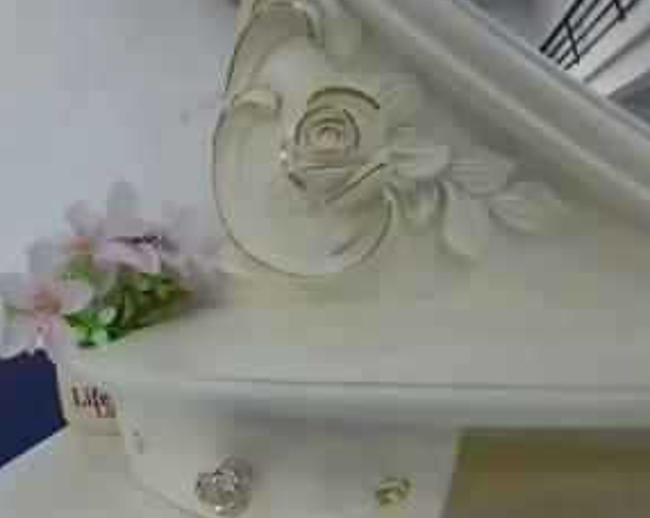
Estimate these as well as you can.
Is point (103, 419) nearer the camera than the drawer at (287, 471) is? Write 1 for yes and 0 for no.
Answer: 0
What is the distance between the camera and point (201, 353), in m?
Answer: 0.135 metres
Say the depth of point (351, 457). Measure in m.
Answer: 0.114 metres
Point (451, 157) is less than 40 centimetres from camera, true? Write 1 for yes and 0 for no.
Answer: 1
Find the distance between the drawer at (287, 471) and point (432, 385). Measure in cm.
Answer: 6.5 centimetres
